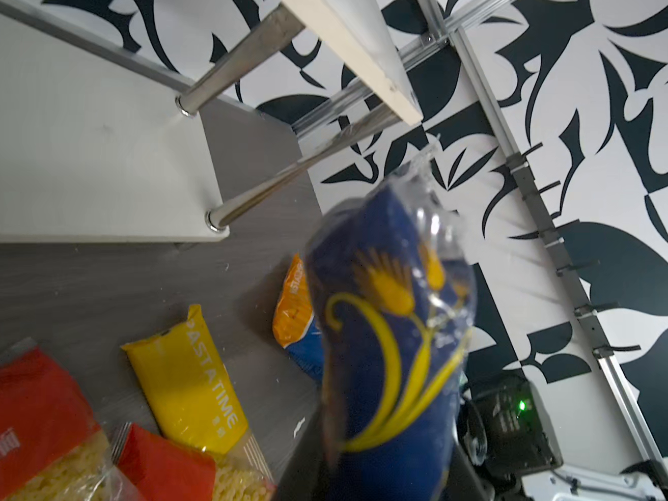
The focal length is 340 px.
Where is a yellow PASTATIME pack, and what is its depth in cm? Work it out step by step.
Position in the image: (176, 362)
Edge pixels: (164, 333), (221, 453)
Apparent span = √((221 − 164)² + (453 − 333)²) = 133 px
Actual span ≈ 13.7 cm
Distance = focal length × actual span / apparent span = 340 × 13.7 / 133 = 35.0 cm
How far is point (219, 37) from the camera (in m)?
0.588
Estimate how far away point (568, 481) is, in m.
0.331
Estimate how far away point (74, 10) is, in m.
0.451
